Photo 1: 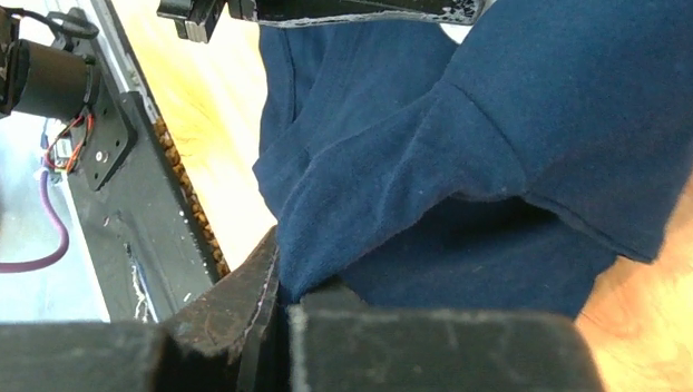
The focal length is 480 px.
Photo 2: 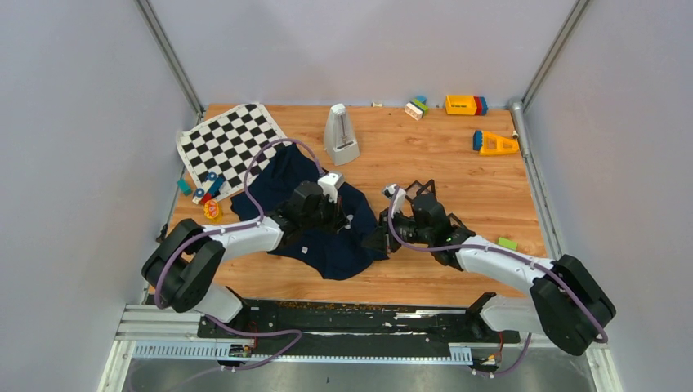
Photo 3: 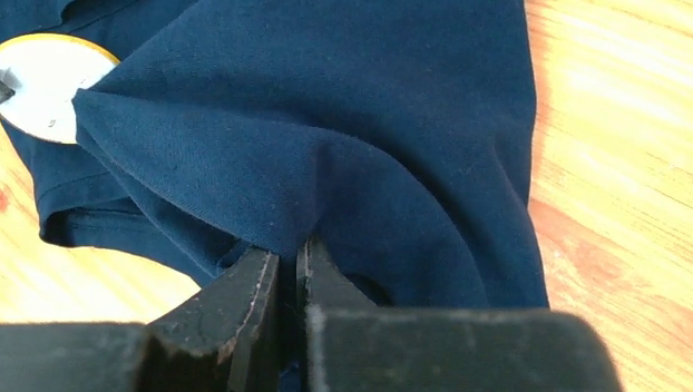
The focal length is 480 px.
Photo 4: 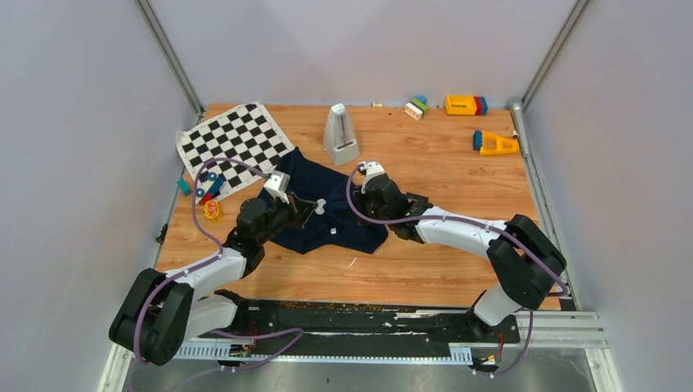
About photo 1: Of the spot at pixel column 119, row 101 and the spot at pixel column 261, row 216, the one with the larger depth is the spot at pixel column 119, row 101.
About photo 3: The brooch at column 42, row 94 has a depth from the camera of 13.9 centimeters.
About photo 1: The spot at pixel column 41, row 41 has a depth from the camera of 46.2 centimeters.
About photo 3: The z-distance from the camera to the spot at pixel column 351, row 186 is 13.8 centimeters.
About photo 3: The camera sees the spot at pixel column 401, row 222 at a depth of 14.6 centimeters.
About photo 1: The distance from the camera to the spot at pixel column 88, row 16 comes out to 44.9 centimeters.
